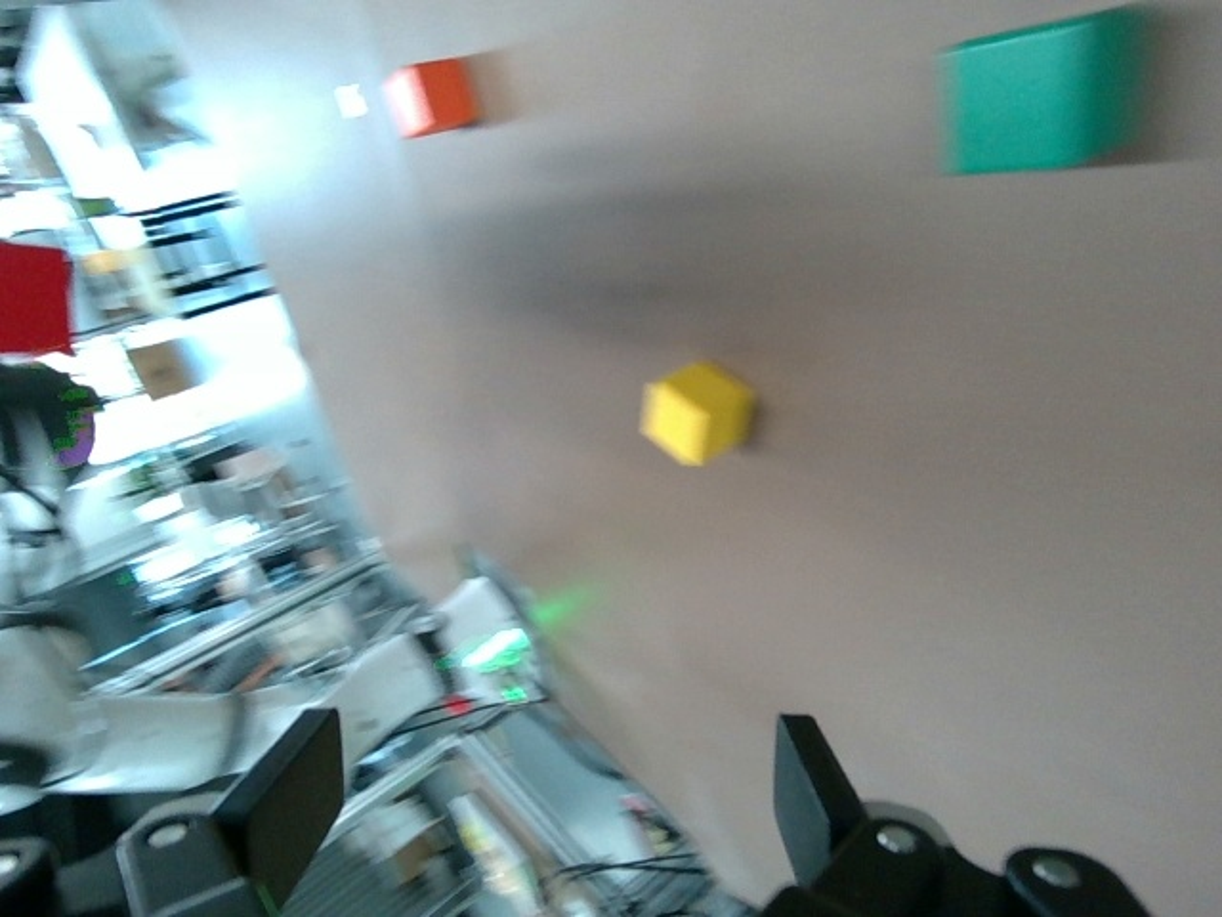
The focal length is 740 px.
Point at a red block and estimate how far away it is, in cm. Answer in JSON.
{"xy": [430, 96], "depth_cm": 62.2}
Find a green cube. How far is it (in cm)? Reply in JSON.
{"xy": [1041, 96], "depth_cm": 26.6}
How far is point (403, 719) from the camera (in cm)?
100.6
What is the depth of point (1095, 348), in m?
0.34
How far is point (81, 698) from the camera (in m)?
0.73
